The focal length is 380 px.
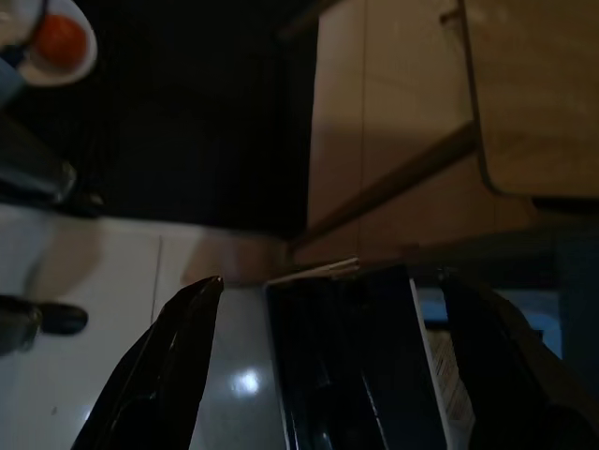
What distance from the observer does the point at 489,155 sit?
0.439 meters

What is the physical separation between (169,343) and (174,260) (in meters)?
0.872

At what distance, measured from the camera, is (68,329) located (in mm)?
787

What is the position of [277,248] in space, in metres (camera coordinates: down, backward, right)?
(0.075, -1.004, -0.059)

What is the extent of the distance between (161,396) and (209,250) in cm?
89.1

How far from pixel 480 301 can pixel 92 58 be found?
0.609m

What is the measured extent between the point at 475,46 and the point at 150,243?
2.474 ft

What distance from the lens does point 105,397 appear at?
0.220 feet

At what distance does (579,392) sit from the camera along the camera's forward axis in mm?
66

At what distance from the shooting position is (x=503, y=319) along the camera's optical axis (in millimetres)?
82

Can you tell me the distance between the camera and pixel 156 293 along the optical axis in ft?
2.890

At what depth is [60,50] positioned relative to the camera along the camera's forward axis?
51.7 centimetres

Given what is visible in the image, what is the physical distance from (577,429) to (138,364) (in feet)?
0.256

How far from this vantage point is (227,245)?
95.5 centimetres

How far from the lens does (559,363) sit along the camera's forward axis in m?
0.072

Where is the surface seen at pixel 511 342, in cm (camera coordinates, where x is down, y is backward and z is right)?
(2.5, -7.7, 4.3)

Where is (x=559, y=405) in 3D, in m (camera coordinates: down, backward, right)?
(0.031, -0.064, 0.044)
